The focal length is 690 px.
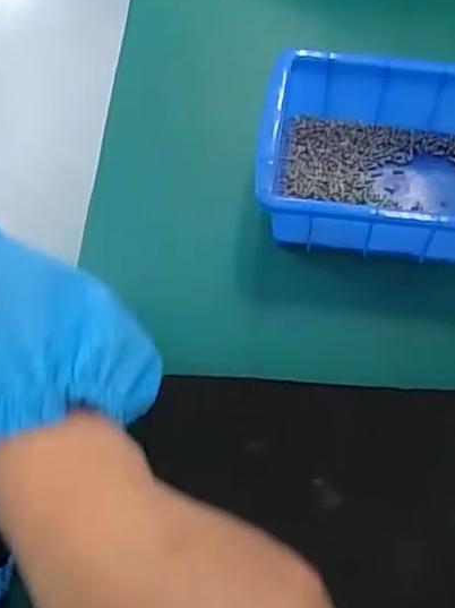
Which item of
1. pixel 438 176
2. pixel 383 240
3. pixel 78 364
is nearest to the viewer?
pixel 78 364

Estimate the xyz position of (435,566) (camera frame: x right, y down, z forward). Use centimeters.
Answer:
(8.9, 11.2, 29.7)

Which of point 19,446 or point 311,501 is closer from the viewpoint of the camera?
point 19,446

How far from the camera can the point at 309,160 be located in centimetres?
38.2

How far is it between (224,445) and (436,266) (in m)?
0.145

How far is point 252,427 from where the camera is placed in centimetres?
33.0

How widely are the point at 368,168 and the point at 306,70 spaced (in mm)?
64

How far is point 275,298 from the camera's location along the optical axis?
0.375 meters

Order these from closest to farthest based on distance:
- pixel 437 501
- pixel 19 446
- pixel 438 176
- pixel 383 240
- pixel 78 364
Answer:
pixel 19 446 < pixel 78 364 < pixel 437 501 < pixel 383 240 < pixel 438 176

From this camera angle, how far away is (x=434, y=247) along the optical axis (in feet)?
1.119

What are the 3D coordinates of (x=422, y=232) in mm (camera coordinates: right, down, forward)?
(94, -34, 326)

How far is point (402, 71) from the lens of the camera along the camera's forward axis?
35.0 cm

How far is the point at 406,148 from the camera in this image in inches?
15.15

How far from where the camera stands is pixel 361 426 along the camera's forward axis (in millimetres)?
328

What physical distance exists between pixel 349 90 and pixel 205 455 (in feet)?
0.672

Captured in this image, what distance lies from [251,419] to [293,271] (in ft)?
0.285

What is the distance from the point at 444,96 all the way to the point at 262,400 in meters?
0.188

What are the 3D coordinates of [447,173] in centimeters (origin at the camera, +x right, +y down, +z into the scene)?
(12.3, -7.3, 37.9)

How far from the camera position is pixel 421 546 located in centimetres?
29.9

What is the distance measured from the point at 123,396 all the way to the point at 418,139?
22.6 centimetres

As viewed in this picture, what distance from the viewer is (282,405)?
1.096 feet

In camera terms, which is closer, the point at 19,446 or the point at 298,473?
the point at 19,446

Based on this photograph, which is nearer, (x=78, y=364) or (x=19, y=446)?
(x=19, y=446)
